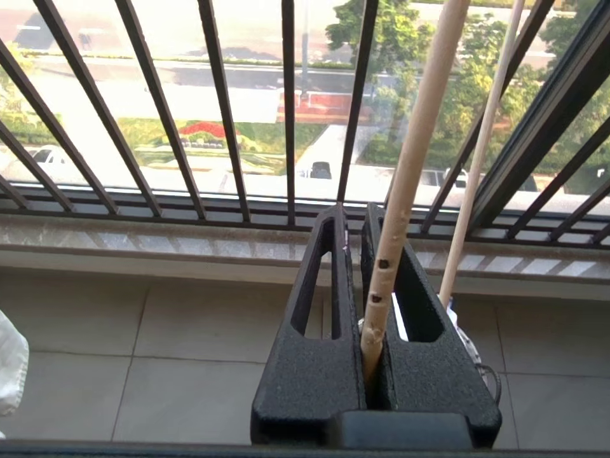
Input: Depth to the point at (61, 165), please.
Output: Looks like 106 cm.
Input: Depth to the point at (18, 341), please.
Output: Looks like 88 cm.
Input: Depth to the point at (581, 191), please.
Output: Looks like 103 cm.
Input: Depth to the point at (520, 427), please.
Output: Looks like 124 cm.
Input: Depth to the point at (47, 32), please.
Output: Looks like 70 cm.
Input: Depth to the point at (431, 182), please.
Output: Looks like 104 cm.
